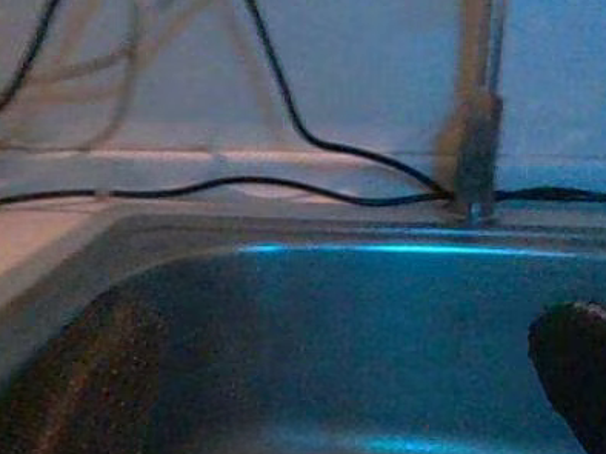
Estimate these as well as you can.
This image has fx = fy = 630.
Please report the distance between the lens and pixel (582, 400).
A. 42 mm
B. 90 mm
B. 90 mm
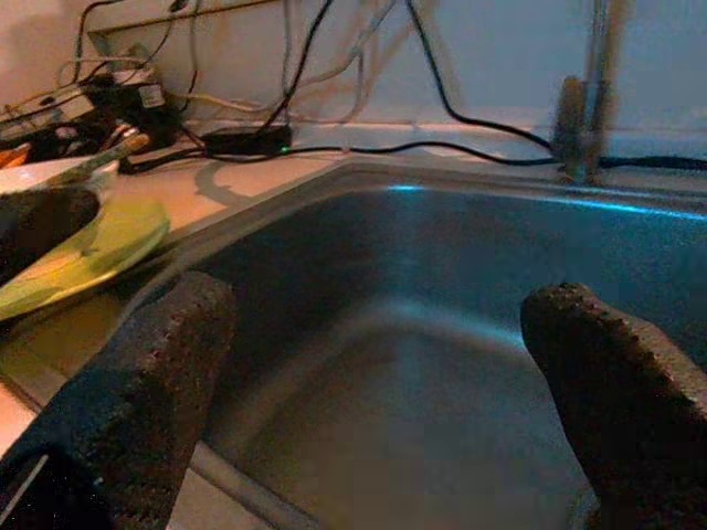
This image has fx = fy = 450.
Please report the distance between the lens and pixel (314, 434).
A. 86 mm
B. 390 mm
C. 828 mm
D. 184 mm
B. 390 mm
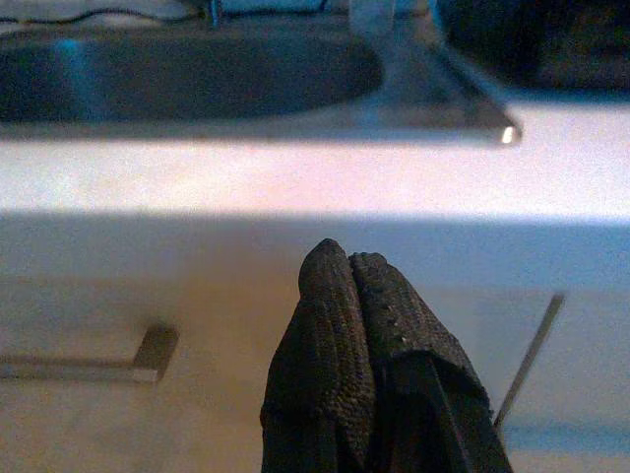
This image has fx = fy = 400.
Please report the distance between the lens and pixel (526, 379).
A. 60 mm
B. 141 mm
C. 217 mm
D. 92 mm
C. 217 mm
